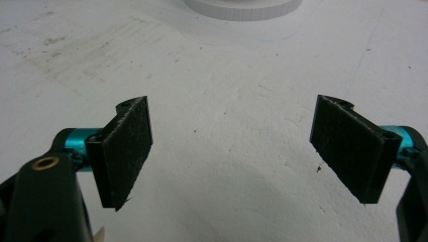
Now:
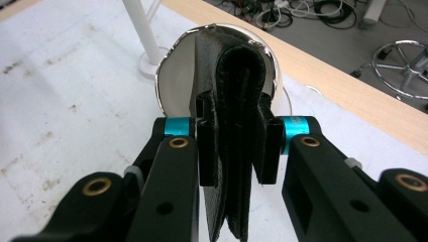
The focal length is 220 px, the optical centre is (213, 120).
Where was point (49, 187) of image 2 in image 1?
[52, 42]
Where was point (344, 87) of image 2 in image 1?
out of view
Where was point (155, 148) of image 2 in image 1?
on the gripper
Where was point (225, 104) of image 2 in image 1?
moved
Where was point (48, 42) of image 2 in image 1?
out of view
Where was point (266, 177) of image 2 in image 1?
on the gripper
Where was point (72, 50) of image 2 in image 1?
out of view
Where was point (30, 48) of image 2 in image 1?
out of view
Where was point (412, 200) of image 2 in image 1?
on the gripper
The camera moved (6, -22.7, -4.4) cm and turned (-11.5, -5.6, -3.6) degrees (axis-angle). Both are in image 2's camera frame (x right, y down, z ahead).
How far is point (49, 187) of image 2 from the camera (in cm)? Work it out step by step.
In image 1: (52, 42)
Lens distortion: small
Without the rotation = (52, 42) rotated by (11.5, 5.6, 3.6) degrees = (76, -15)
Parallax in y = -15 - 187 = -202 px
Pixels from centre = -15 - 120 = -135 px
Depth = (focal length * move down - pixels from centre * move ahead) / parallax = (220 * (-22.7) - (-135) * (-4.4)) / (-202) = (-4994 - 594) / (-202) = -5588 / (-202) = 27.7 cm
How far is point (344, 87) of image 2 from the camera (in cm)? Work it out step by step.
In image 1: out of view, so can't triangulate
Estimated depth: about 33.5 cm
